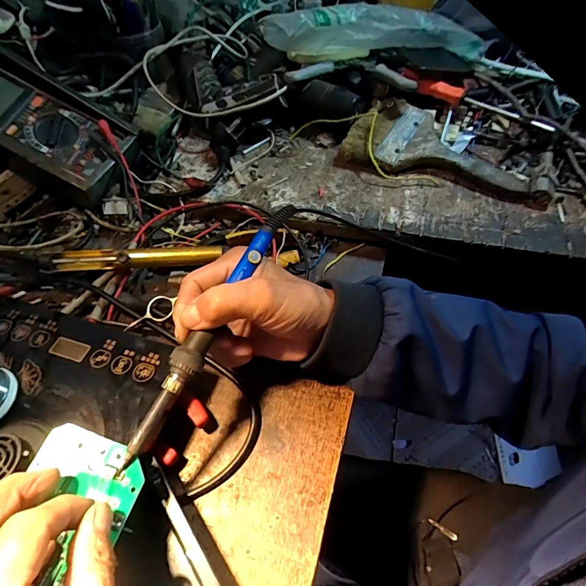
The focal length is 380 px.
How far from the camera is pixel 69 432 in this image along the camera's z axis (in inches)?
9.72

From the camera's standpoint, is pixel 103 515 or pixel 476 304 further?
pixel 476 304

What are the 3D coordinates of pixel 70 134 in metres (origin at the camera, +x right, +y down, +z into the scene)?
(-0.257, -0.183, 0.441)

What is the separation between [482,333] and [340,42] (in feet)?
1.412

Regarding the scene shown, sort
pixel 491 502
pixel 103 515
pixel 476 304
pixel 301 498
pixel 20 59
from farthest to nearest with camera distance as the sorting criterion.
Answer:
pixel 491 502 > pixel 20 59 > pixel 476 304 > pixel 301 498 > pixel 103 515

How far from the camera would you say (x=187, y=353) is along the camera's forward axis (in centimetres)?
25.2

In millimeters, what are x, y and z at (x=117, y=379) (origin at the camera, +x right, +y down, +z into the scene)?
(-137, 68, 297)

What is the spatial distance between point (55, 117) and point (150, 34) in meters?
0.238

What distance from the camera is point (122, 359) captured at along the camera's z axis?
0.309 meters

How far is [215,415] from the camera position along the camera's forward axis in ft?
1.075

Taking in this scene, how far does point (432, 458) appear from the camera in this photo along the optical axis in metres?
0.725

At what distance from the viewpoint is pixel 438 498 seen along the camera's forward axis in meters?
0.513

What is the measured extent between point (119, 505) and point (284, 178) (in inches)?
14.38

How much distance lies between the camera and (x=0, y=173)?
0.470 metres

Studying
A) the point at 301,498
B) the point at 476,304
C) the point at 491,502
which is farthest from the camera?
the point at 491,502

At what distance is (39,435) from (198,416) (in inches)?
4.29

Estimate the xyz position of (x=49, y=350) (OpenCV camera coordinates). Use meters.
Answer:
(-0.202, 0.048, 0.316)

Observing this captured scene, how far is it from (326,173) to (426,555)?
49.2cm

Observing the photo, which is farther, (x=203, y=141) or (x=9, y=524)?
(x=203, y=141)

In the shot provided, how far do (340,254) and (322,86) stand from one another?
231mm

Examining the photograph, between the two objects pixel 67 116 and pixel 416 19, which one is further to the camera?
pixel 416 19

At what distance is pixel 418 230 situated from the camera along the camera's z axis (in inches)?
15.77

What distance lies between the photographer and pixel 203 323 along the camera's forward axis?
0.823ft
